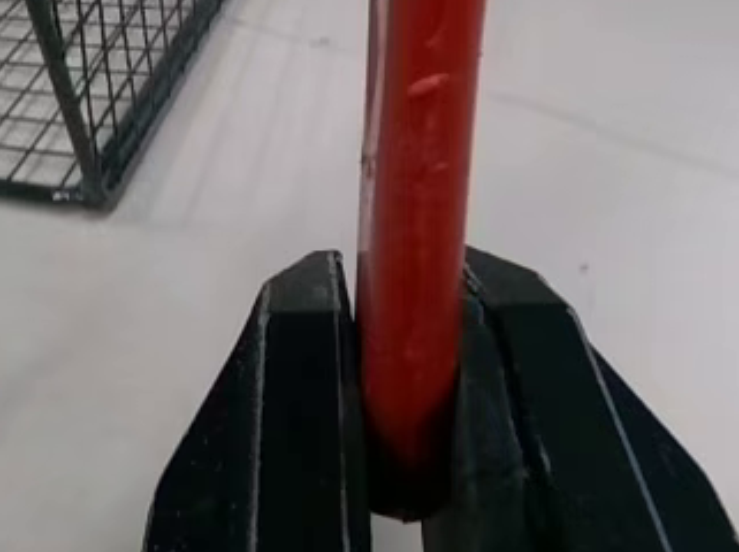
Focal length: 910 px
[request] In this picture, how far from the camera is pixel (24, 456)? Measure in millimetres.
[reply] The distance between the lens and pixel (24, 456) is 171 mm.
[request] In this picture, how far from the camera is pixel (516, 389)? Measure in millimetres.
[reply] The distance between the lens and pixel (516, 389) is 72 mm.
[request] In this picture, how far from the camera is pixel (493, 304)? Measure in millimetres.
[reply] The distance between the lens and pixel (493, 304) is 79 mm.
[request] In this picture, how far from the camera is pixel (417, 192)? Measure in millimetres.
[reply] The distance between the lens and pixel (417, 192) is 64 mm.
